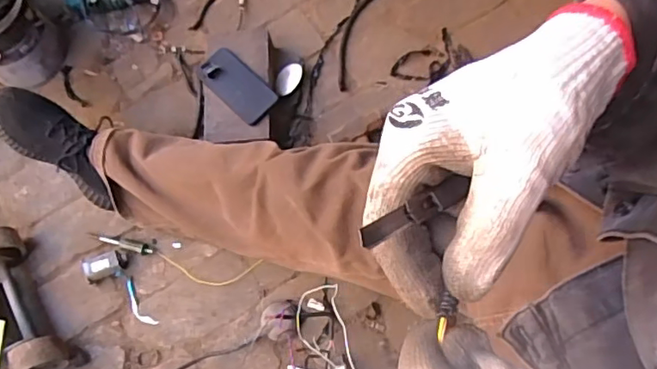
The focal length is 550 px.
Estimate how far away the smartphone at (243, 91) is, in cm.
95.7
